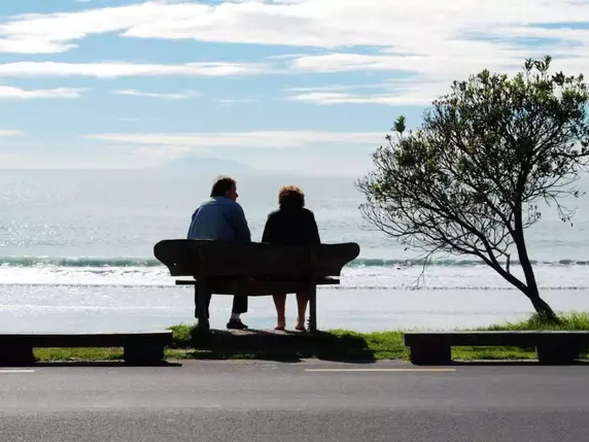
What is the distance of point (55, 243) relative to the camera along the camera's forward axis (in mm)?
64724

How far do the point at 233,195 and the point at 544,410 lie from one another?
630 cm

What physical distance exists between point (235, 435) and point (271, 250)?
16.9 ft

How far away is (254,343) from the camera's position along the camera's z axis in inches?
459

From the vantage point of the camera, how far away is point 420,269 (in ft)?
140

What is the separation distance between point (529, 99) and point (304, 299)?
16.1 feet

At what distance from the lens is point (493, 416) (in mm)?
8055

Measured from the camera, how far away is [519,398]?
8809mm

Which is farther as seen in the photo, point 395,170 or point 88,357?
point 395,170

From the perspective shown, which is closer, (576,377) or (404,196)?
(576,377)

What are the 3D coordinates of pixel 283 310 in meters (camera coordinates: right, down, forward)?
(-0.12, 1.03, 13.24)

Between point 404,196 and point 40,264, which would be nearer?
point 404,196

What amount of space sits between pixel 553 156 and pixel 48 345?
8213mm

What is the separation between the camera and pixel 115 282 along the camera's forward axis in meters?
35.6

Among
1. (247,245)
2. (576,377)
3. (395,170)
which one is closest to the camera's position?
(576,377)

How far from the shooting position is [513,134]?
15981mm

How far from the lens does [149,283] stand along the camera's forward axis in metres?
34.5

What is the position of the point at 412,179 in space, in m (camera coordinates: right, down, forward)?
(1.67, -0.58, 16.26)

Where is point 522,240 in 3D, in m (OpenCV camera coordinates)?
(3.31, 0.28, 16.67)

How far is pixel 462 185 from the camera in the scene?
16.4 metres

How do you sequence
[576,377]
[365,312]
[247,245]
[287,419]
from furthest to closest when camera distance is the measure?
1. [365,312]
2. [247,245]
3. [576,377]
4. [287,419]

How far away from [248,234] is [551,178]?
5200mm

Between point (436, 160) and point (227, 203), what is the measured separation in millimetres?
3888
